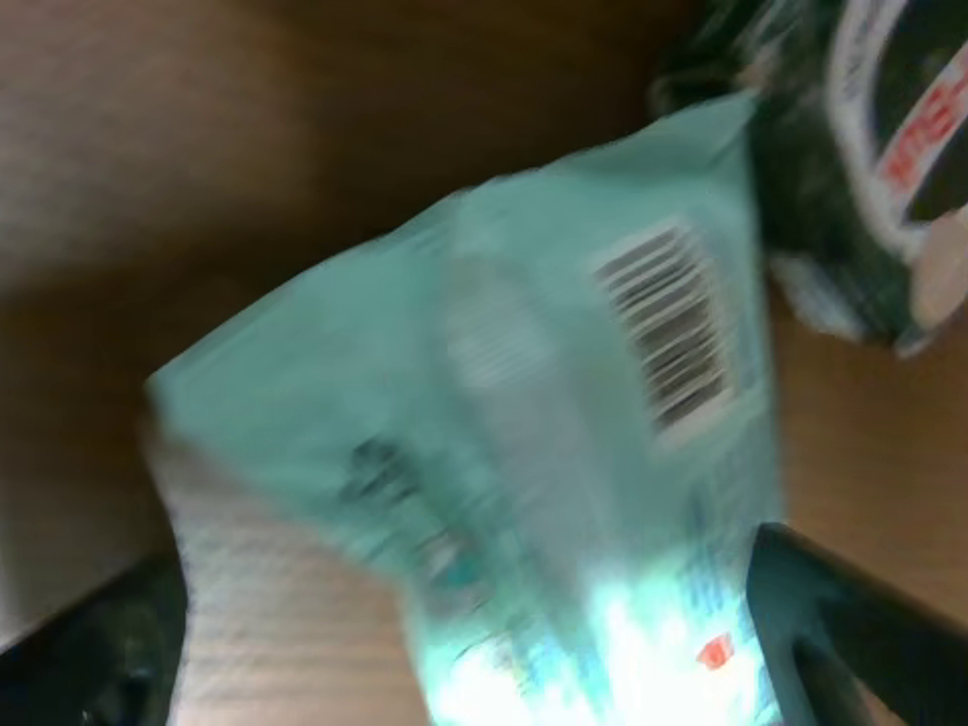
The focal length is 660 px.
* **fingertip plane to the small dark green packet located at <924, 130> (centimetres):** 2.8
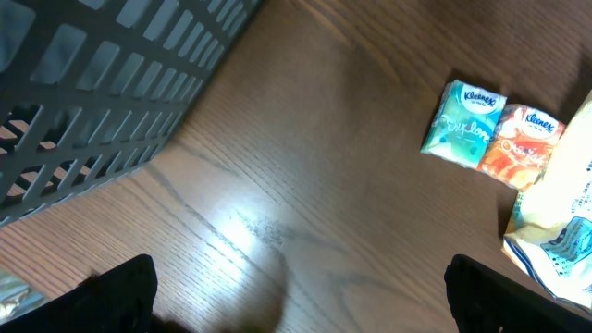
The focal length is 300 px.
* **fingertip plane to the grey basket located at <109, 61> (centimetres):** 8.9
